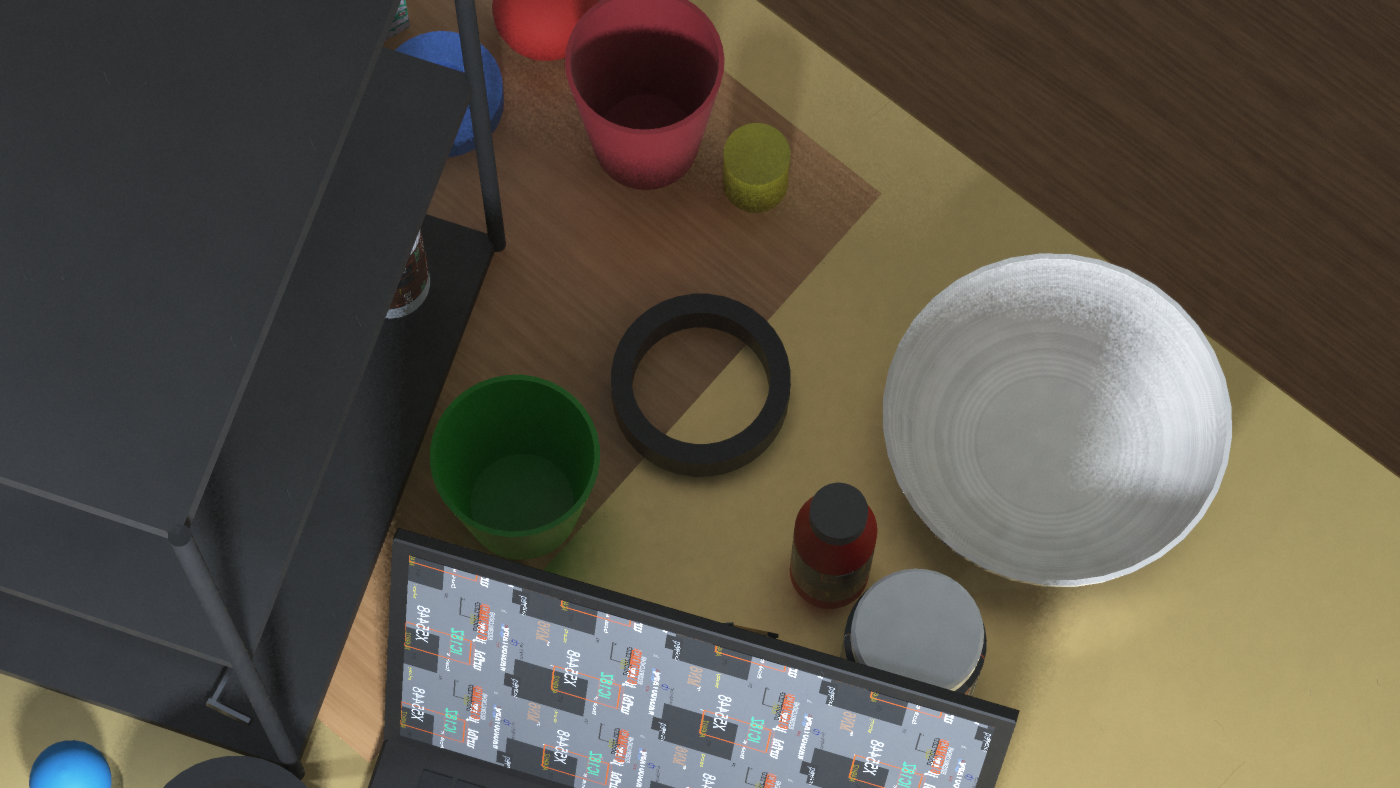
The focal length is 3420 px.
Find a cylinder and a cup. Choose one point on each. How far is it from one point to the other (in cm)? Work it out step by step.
Cylinder: pixel (756, 167), depth: about 189.1 cm
Cup: pixel (645, 86), depth: about 193.8 cm
Gap across the image: about 7.9 cm
Depth gap = 193.8 - 189.1 = 4.7 cm
Distance = sqrt(gap across the image^2 + depth gap^2) = sqrt(7.9^2 + 4.7^2) = 9.2 cm
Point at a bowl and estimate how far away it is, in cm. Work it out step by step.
Location: (1057, 420)
Edges: (883, 420), (1231, 420)
Size in pixels = 1231 - 883 = 348 px
Real size: about 18.7 cm
Depth = focal length * real size / size in pixels = 3420 * 18.7 / 348 = 183.8 cm
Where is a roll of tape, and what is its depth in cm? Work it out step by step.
Location: (700, 317)
Edges: (701, 294), (701, 476)
Size in pixels = 476 - 294 = 182 px
Real size: about 10.2 cm
Depth = focal length * real size / size in pixels = 3420 * 10.2 / 182 = 191.7 cm
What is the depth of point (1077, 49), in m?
2.977
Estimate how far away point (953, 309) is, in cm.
187.2
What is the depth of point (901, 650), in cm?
174.9
